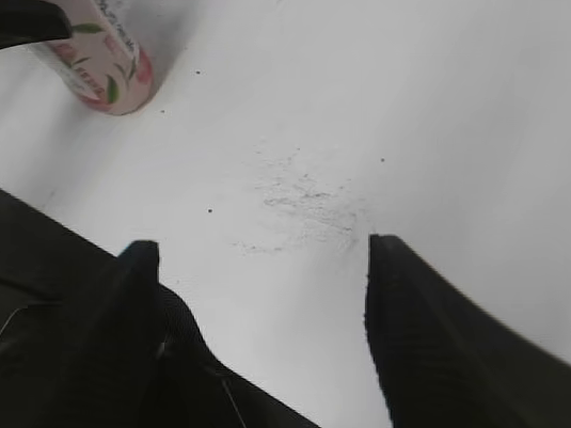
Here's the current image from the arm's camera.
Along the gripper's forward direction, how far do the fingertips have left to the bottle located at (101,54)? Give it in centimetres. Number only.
25.2
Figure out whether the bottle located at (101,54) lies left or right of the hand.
left
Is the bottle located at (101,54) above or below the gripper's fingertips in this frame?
above
